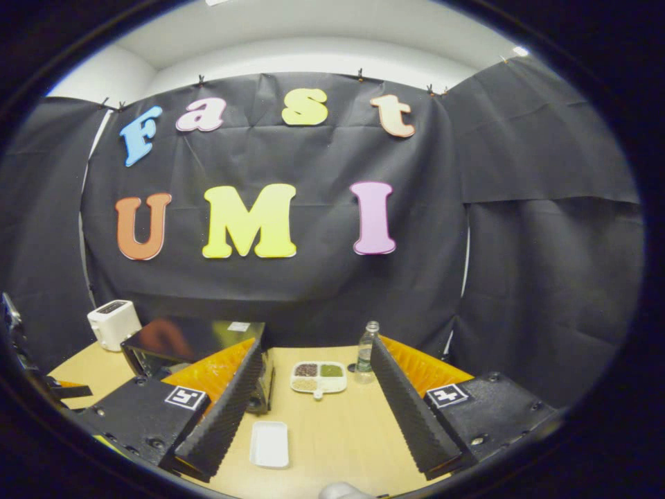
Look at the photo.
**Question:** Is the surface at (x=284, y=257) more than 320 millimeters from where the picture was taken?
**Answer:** Yes

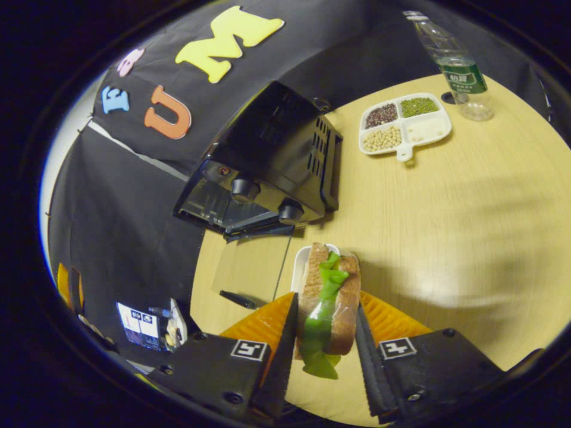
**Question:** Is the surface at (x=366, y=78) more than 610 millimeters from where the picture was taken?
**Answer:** No

